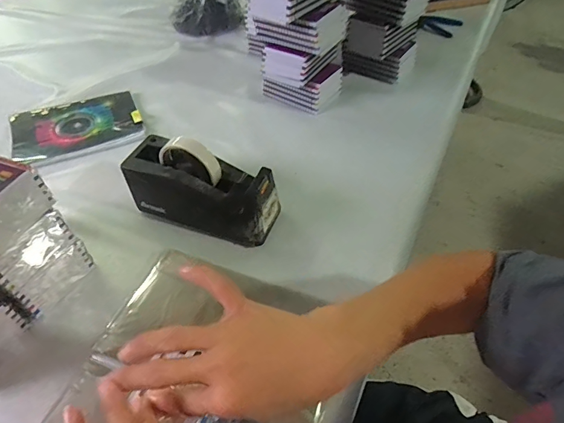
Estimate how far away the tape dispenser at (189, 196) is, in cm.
54.2
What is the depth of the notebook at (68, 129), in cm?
72.7
